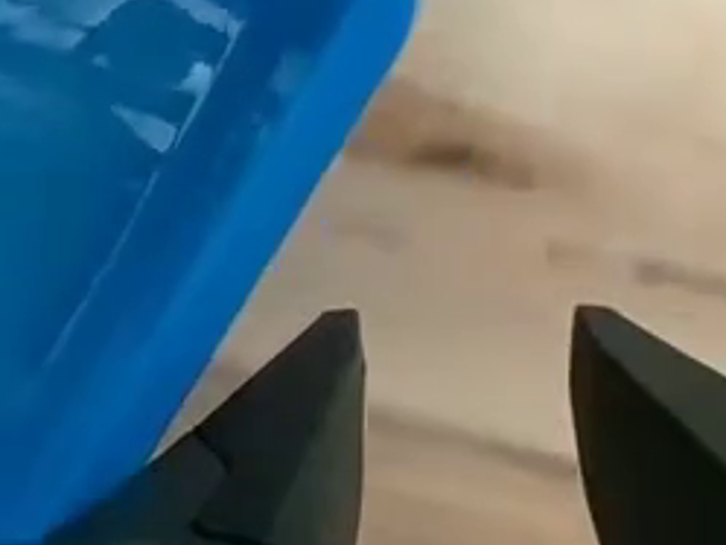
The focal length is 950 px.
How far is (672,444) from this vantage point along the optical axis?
0.08 metres

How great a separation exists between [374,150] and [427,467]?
5.1cm

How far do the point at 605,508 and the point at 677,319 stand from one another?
2.30 inches

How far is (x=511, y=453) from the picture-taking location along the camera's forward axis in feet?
0.49

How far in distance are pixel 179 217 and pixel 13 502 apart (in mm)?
53

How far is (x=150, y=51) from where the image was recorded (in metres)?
0.14

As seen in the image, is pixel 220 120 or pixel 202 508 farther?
pixel 220 120

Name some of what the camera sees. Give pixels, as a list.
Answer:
- outer wall (193, 330)

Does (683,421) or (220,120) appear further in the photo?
(220,120)

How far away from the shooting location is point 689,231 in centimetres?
14.2

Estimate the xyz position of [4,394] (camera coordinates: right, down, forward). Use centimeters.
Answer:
(-5.6, 1.9, 14.9)

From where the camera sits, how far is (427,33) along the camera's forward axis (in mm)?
136

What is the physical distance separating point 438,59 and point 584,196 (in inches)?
1.18

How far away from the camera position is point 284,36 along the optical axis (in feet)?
0.44

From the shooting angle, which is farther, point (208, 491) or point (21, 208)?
point (21, 208)

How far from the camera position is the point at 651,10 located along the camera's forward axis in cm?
13.5

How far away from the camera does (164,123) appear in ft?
0.46

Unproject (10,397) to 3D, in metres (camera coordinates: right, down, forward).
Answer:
(-0.055, 0.019, 0.149)
